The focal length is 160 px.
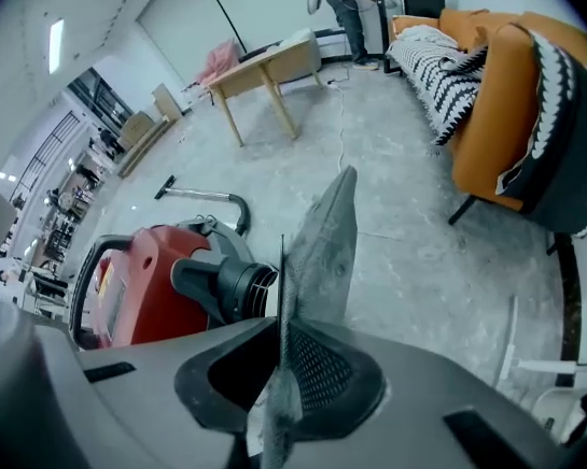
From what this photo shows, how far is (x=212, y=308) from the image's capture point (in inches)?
4.67

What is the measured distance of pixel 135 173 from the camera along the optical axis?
2.15m

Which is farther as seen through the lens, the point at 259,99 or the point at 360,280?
the point at 259,99

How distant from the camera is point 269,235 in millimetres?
620

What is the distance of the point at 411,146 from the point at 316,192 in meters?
0.52

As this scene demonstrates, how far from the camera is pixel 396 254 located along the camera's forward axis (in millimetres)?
459

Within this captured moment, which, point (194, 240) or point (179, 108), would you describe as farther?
point (179, 108)

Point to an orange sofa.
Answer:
(486,105)

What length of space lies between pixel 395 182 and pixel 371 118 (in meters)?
0.52

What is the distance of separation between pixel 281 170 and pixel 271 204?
0.21m

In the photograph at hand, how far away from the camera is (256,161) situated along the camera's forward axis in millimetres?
879

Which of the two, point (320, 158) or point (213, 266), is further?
point (320, 158)

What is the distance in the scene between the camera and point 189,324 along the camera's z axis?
0.11 meters

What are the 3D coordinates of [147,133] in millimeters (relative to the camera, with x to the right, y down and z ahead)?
(-3649, -2623, 2841)

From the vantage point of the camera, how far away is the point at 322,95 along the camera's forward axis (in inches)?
43.41

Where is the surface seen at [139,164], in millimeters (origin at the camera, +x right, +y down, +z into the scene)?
(-3120, -1496, 2385)

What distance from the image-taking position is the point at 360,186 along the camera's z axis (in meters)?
0.60

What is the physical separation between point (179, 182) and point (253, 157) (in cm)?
72.0
